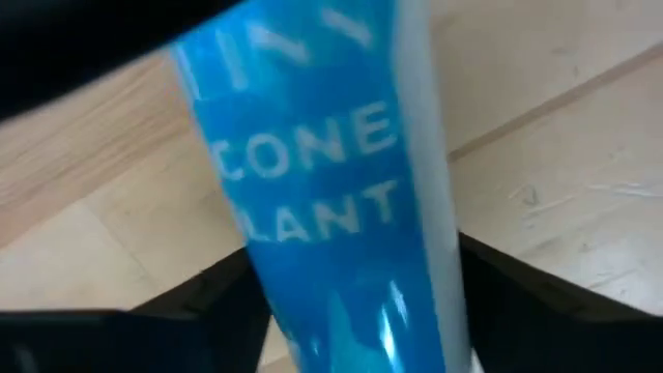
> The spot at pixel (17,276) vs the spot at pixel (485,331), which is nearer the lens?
The spot at pixel (485,331).
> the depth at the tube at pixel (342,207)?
58 mm.
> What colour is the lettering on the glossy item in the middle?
The lettering is white.
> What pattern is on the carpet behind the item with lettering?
There is no carpet behind it; the surface looks like light wood.
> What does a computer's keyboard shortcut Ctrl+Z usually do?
It usually undoes the last action.
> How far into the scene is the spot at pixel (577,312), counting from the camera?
58 mm.
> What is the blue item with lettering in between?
It is between the dark fingers of the gripper.
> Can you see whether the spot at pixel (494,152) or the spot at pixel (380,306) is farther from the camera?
The spot at pixel (494,152).
